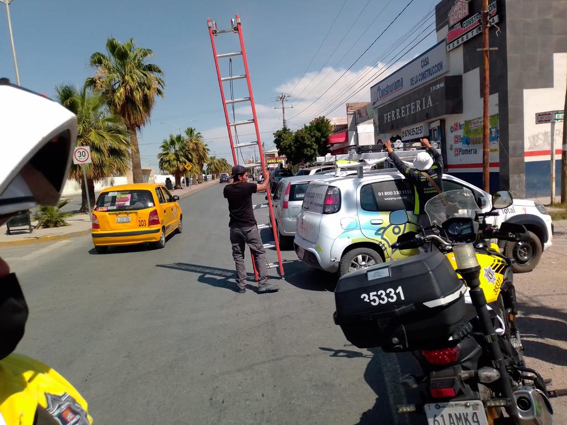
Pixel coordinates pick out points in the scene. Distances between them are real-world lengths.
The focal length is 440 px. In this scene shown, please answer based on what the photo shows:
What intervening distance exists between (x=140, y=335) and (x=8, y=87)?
442 cm

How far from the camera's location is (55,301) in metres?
6.90

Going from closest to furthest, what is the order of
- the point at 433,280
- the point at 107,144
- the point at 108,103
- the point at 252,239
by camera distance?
the point at 433,280
the point at 252,239
the point at 107,144
the point at 108,103

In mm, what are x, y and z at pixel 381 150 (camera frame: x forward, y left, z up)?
(9102, -2028, 1293)

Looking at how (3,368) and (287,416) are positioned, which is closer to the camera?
(3,368)

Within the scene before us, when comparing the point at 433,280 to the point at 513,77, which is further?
the point at 513,77

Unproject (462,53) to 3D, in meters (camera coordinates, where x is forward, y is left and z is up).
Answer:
(17.97, -7.32, 6.50)

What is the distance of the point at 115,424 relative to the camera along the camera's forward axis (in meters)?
3.37

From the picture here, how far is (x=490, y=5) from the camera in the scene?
15.2m

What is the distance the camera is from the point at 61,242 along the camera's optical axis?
45.2ft

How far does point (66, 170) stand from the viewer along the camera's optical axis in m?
1.60

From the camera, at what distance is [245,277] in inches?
271

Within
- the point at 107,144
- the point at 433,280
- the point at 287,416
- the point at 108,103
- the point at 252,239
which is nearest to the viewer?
the point at 433,280

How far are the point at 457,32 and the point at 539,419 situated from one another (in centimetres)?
1840

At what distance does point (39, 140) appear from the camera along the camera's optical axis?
1.28 metres

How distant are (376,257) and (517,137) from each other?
11.7 m

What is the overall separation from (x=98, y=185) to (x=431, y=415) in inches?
2664

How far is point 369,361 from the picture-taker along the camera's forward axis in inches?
165

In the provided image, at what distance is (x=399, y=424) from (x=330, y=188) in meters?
4.12

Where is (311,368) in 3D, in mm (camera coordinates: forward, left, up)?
(4121, -263, -1470)

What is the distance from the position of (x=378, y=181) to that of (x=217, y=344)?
3.50 meters

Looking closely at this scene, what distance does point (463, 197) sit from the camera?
332 centimetres

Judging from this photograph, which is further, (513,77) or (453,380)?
(513,77)
